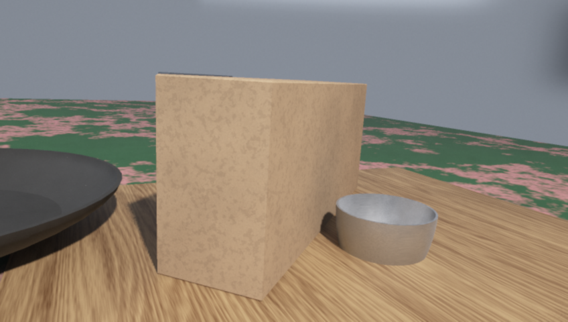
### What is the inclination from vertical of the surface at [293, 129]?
0 degrees

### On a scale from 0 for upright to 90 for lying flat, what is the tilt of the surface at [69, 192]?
63 degrees

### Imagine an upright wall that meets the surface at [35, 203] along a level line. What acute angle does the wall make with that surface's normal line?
0 degrees

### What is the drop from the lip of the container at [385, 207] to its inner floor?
2.0 cm

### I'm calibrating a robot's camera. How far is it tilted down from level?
12 degrees

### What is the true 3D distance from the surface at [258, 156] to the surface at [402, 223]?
15.1 cm

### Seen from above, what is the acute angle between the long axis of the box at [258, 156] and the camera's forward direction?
21 degrees

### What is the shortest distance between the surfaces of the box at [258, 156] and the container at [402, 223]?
1.1 cm

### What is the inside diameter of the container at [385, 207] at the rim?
6.1 cm

